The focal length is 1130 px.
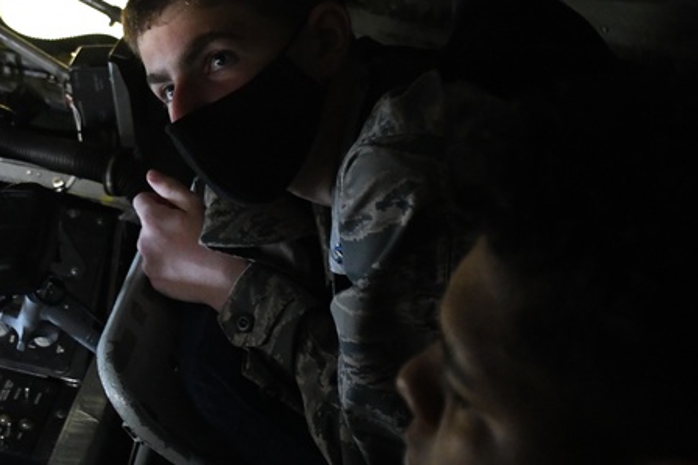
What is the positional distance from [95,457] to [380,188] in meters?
1.31

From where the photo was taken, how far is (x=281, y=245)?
2.28m

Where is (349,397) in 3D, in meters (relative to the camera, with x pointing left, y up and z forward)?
(0.00, -0.27, 1.88)

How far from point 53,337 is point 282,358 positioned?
1171 millimetres

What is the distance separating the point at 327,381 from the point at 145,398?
1.29 feet

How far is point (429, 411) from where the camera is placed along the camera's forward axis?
103cm

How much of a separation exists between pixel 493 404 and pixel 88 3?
7.58ft

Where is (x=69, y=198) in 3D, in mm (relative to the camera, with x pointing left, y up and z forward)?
(811, 99, 3222)

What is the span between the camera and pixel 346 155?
6.26 feet

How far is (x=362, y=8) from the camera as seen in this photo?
2.41m

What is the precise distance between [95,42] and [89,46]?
2cm

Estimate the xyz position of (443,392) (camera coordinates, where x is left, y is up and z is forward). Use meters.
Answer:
(-0.08, -0.14, 1.02)

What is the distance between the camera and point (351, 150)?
6.10 ft

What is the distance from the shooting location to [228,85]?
2.01 m

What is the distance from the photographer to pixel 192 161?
6.56ft

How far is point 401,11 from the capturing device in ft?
7.85

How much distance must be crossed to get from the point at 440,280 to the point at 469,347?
80cm

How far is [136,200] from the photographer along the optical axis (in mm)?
2452
